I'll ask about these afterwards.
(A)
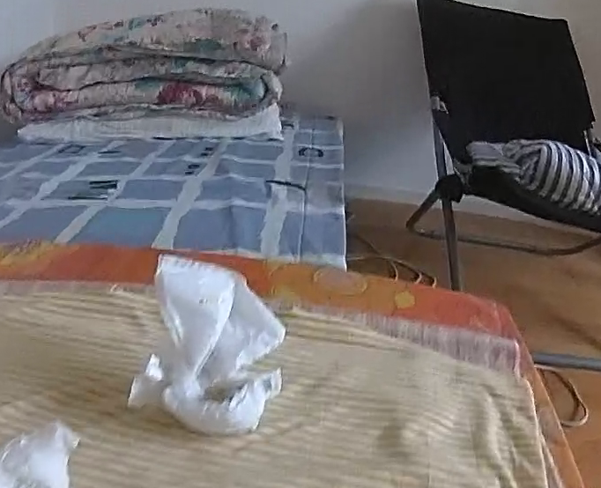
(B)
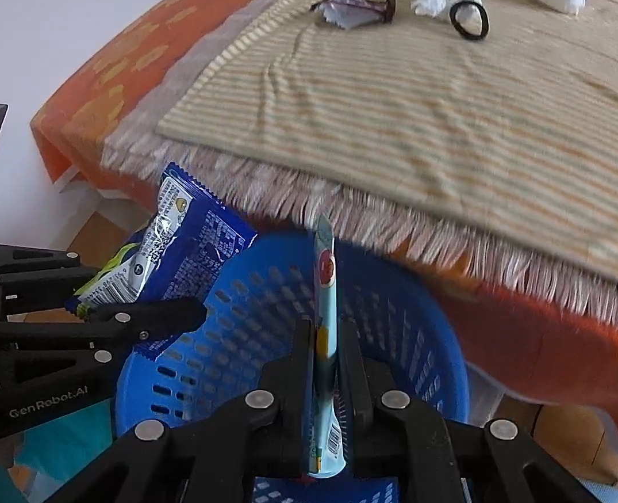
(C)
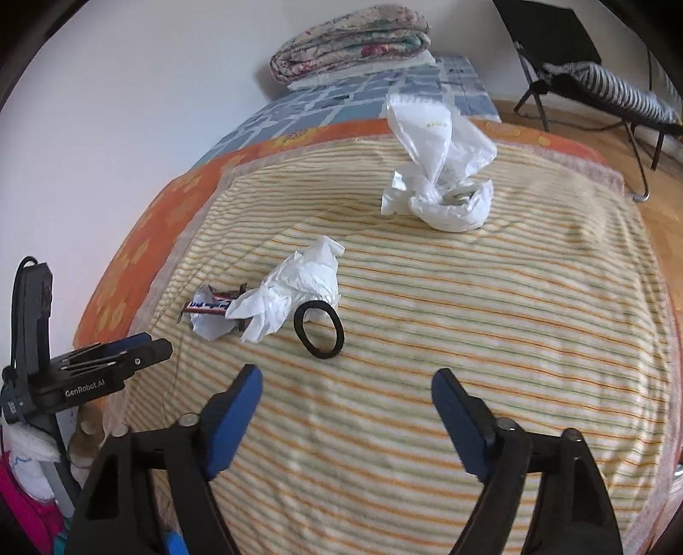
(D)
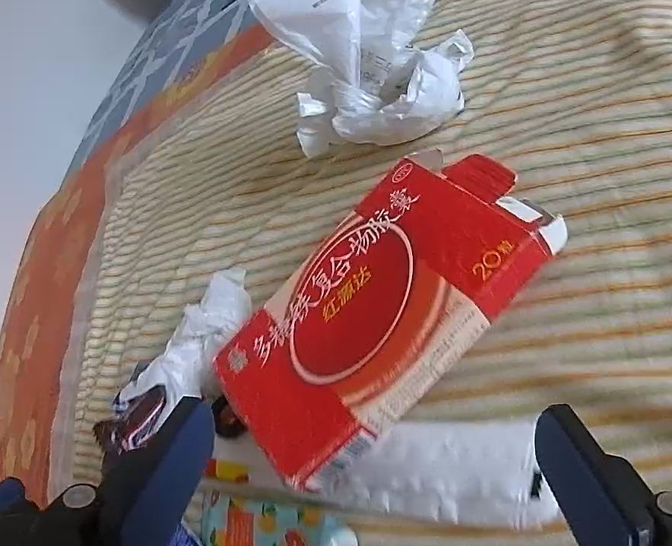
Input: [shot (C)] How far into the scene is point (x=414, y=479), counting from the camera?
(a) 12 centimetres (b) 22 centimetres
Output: a
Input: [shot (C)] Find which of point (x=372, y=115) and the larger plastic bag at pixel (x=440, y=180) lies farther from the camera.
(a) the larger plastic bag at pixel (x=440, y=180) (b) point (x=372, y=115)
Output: b
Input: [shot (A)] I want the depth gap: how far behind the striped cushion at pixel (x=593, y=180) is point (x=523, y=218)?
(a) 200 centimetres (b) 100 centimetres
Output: b
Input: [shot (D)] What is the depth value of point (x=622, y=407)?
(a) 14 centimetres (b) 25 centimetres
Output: a
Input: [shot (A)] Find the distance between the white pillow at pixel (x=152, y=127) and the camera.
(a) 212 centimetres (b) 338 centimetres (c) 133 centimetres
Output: c
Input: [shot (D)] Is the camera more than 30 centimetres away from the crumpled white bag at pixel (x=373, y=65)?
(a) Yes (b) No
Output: b
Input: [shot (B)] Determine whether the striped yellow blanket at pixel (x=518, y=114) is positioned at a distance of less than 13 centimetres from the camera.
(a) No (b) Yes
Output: a
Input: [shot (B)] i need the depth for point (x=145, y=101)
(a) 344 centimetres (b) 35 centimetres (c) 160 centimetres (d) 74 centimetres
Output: b
